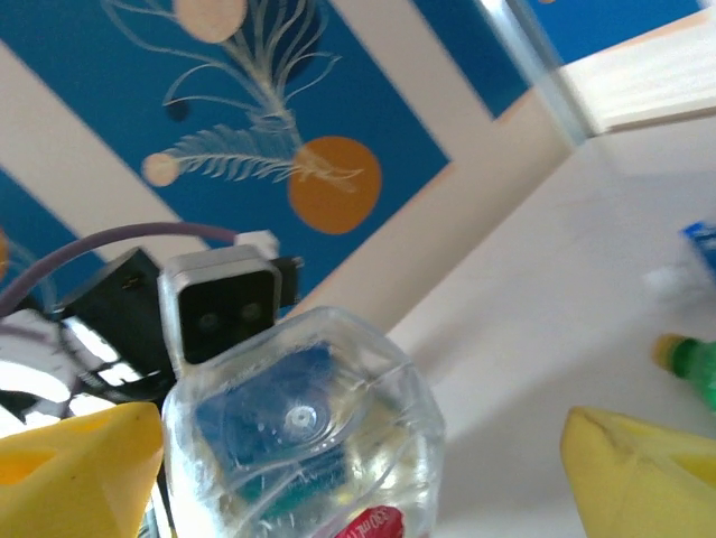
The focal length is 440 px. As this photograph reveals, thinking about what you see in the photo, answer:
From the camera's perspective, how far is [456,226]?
807mm

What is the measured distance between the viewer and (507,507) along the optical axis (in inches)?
14.25

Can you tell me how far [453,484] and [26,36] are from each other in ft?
2.560

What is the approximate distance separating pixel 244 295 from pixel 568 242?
0.525 m

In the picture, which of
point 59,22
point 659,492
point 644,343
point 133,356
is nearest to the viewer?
point 659,492

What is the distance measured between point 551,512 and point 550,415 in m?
0.089

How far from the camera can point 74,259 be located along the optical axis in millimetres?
657

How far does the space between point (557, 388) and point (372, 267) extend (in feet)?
1.350

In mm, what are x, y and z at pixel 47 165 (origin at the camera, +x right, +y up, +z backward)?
(-448, 150, -628)

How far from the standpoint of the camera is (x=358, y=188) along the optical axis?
748 mm

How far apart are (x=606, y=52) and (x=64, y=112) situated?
820 mm

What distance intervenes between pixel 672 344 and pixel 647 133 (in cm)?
47.5

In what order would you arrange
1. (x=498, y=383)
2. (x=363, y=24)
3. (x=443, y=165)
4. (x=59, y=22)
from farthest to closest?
(x=443, y=165)
(x=363, y=24)
(x=59, y=22)
(x=498, y=383)

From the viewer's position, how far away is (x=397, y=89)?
74.0cm

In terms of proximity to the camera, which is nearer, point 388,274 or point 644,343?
point 644,343

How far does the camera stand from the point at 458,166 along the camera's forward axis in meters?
0.791

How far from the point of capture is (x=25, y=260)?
0.639m

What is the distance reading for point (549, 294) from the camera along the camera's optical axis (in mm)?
533

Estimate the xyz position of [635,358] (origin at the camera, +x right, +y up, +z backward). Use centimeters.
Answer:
(24.4, -7.8, -38.5)

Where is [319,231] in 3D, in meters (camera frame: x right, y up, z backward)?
(-0.064, 0.063, -0.743)

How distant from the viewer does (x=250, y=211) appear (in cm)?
70.9

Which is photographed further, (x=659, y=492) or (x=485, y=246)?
(x=485, y=246)

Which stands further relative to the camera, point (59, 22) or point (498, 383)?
point (59, 22)
